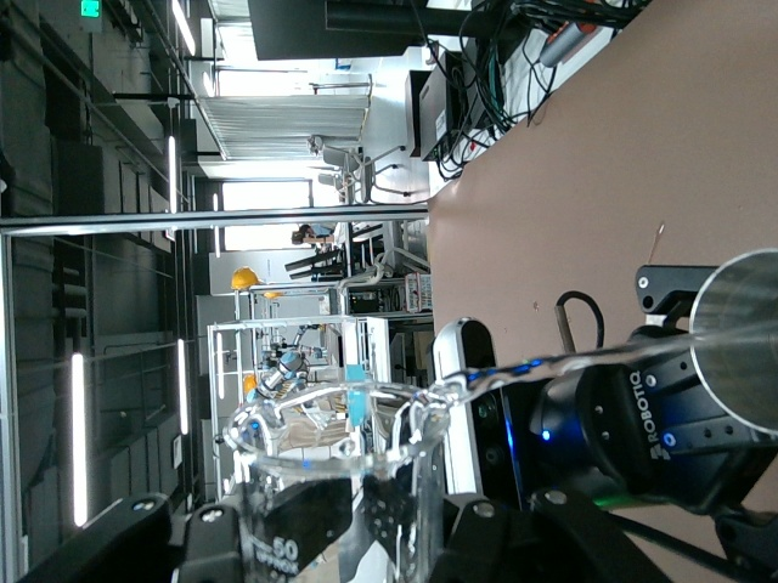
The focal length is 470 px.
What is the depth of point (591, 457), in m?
0.228
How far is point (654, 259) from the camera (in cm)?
51.1
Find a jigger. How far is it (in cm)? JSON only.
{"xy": [745, 354], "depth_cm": 15.4}
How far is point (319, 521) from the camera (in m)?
0.099
